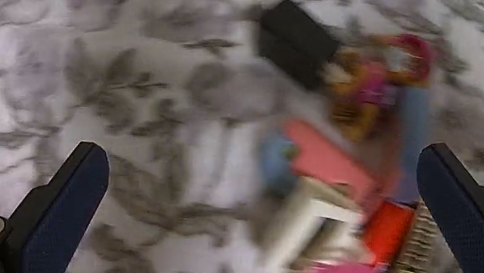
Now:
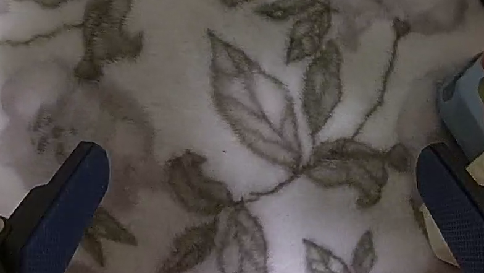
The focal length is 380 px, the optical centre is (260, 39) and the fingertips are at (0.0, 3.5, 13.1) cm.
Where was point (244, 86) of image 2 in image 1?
[128, 180]
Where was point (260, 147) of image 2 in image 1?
[142, 216]
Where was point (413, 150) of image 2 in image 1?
[248, 204]
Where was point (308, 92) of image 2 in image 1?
[168, 178]
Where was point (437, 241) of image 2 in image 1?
[275, 267]
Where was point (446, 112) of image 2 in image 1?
[268, 175]
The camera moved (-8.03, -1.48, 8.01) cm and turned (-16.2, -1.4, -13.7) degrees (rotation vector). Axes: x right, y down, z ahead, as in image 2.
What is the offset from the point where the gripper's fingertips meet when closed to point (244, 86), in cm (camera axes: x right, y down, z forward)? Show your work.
In image 1: (128, 180)
Lens distortion: too large to triangulate
Depth ≈ 14.6 cm
Right of the camera = (x - centre x) * depth / focal length = (244 - 260) * 14.6 / 380 = -0.6 cm
Down from the camera = (y - centre y) * depth / focal length = (86 - 39) * 14.6 / 380 = 1.8 cm
Offset = (right, down, depth) - fingertips = (-0.6, 1.8, 14.6) - (0.0, 3.5, 13.1) = (-0.6, -1.7, 1.5) cm
Is that point where the fingertips would close? no
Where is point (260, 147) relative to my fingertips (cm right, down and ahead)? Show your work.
In image 1: (142, 216)
Lens distortion: too large to triangulate
Depth ≈ 14.0 cm
Right of the camera = (x - centre x) * depth / focal length = (260 - 260) * 14.0 / 380 = 0.0 cm
Down from the camera = (y - centre y) * depth / focal length = (147 - 39) * 14.0 / 380 = 4.0 cm
Offset = (right, down, depth) - fingertips = (0.0, 4.0, 14.0) - (0.0, 3.5, 13.1) = (0.0, 0.5, 0.9) cm
Is that point where the fingertips would close? maybe
